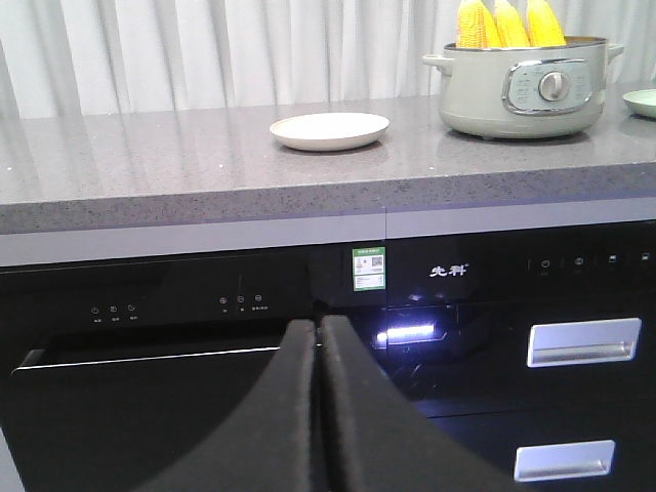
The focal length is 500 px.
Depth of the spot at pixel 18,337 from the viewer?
Maybe 0.708 meters.
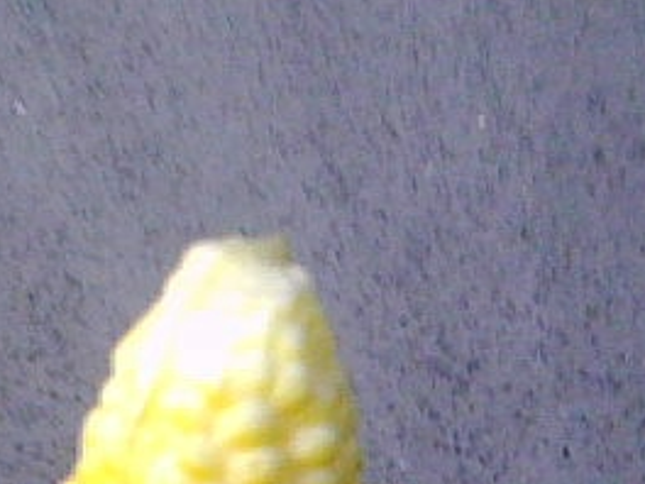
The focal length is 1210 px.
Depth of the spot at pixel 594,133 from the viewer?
Maybe 0.439 meters.
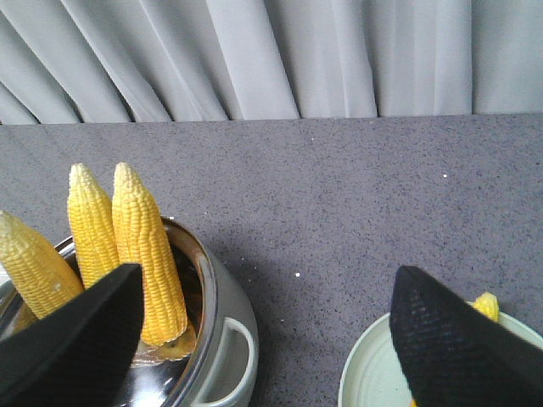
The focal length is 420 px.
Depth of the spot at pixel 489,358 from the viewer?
Maybe 0.073 meters.
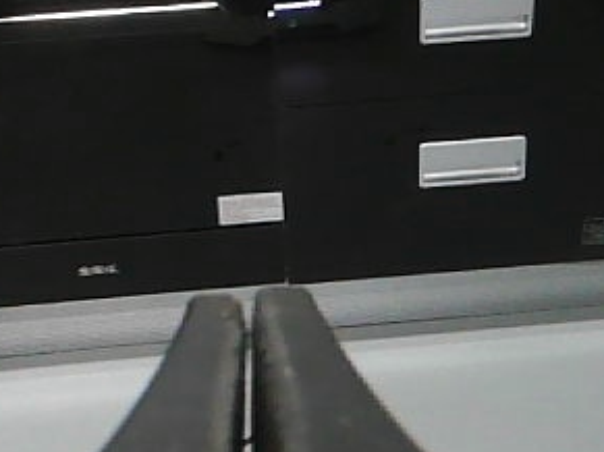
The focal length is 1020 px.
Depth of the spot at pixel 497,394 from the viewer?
Maybe 1.592 meters.
